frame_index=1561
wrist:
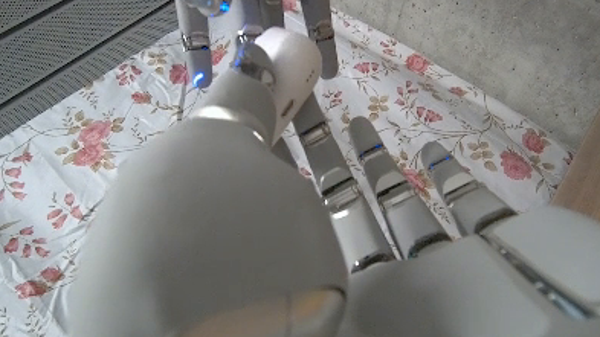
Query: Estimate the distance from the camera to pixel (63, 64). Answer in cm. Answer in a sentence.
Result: The camera is 140.2 cm from pixel (63, 64).
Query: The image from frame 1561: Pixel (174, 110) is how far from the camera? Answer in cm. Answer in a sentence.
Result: That's 72.8 cm.
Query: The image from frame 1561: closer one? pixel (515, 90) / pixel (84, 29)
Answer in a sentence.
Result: Pixel (515, 90) is in front.
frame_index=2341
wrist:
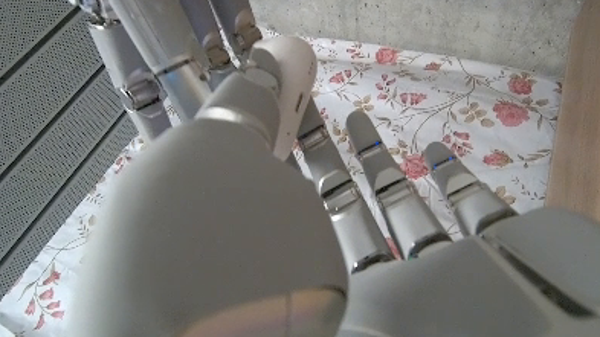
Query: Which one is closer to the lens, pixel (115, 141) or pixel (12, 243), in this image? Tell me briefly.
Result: Pixel (12, 243), by the look of it.
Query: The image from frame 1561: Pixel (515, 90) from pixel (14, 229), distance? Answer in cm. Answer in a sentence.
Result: I'd say 105.2 cm.
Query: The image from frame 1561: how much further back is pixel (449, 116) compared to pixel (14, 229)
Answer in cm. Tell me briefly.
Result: 9.5 cm behind.
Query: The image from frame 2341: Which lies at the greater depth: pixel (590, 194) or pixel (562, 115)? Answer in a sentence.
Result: The farther one is pixel (562, 115).
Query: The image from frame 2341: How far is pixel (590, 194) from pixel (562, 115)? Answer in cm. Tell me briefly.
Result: Around 26.0 cm.
